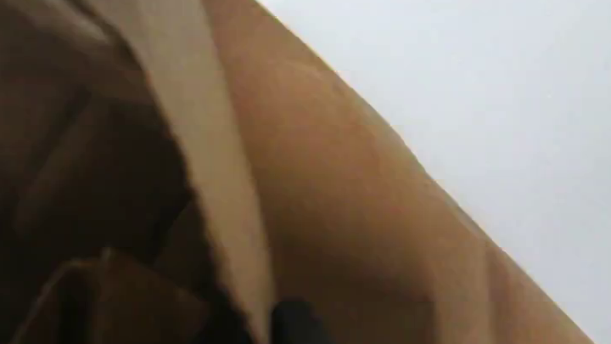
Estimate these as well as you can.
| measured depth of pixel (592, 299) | 246mm |
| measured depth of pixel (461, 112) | 287mm |
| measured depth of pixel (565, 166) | 264mm |
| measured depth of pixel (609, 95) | 266mm |
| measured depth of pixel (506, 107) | 281mm |
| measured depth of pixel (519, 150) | 273mm |
